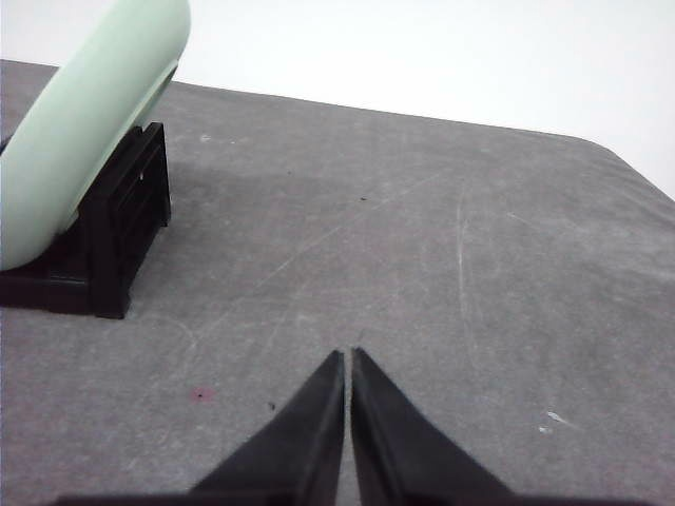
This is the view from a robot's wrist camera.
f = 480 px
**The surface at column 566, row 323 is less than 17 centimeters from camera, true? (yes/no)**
no

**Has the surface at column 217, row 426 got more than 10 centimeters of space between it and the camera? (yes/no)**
yes

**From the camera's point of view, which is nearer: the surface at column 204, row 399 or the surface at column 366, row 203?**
the surface at column 204, row 399

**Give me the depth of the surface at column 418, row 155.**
56.7 centimeters

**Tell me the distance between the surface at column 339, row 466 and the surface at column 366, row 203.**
35.2 centimeters

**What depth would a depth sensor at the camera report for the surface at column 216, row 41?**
64.1 centimeters

